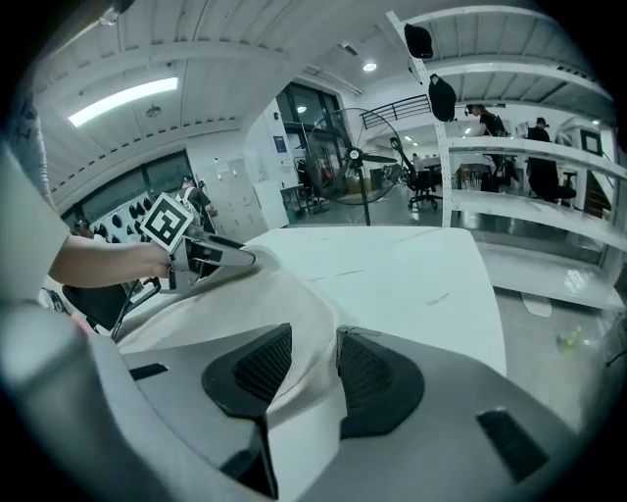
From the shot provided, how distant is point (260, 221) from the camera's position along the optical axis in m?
2.792

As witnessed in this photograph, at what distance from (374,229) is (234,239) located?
2.726 metres

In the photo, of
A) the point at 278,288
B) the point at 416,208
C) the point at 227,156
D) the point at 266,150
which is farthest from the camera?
the point at 266,150

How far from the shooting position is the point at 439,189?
1.837m

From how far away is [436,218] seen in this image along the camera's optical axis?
4.753 ft

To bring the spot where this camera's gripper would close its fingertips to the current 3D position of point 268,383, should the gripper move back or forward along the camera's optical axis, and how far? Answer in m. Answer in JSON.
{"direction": "back", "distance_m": 0.035}

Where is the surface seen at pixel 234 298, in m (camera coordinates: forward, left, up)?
(0.226, 0.134, -0.074)

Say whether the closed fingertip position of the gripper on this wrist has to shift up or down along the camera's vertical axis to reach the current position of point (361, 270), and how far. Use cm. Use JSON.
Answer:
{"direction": "up", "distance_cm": 2.9}

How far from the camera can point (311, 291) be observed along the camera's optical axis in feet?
0.662

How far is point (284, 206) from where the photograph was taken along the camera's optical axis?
10.161 feet

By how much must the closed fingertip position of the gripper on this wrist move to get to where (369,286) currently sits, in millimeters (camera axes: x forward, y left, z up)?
(75, -78, 11)

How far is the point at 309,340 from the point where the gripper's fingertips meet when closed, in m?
0.049

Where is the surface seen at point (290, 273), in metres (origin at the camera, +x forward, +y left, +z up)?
(0.258, 0.042, -0.033)

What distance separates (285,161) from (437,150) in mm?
5324

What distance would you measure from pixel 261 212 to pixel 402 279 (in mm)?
2980

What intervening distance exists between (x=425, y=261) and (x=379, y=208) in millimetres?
2577

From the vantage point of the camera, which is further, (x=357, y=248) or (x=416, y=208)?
(x=416, y=208)

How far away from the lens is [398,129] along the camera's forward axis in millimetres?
4441

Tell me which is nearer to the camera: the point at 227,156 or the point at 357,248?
the point at 357,248

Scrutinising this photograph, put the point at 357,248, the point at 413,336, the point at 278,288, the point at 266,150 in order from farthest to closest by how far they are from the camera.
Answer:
1. the point at 266,150
2. the point at 357,248
3. the point at 278,288
4. the point at 413,336

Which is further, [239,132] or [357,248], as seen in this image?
[239,132]

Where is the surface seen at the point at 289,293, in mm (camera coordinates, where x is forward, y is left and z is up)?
(209, 36, -57)

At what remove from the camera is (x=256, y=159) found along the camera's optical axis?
262.1cm

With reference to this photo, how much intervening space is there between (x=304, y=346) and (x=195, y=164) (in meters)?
3.518

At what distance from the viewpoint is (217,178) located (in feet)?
6.969

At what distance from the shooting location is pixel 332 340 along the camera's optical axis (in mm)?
134
